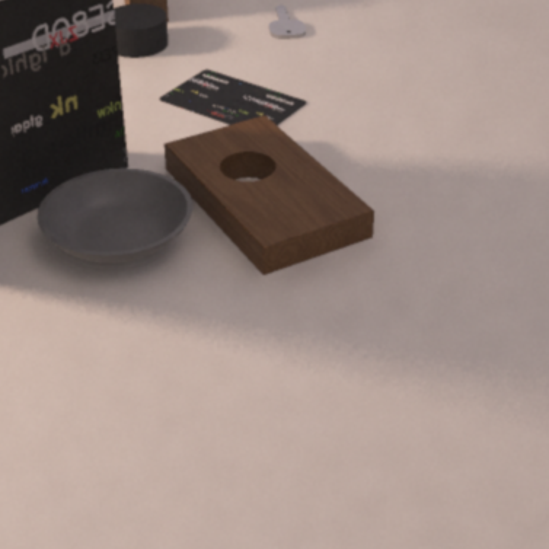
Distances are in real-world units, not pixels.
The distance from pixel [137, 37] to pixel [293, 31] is 5 inches.
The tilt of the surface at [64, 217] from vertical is 47 deg.
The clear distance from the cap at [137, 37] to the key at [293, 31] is 3 inches.
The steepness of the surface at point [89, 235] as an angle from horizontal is 0 deg.
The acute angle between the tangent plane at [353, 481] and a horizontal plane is 0 deg.
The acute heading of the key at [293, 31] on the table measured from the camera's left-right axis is 83 deg.
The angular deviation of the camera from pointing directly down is 52 deg.
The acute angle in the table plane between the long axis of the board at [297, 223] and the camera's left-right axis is 60 deg.
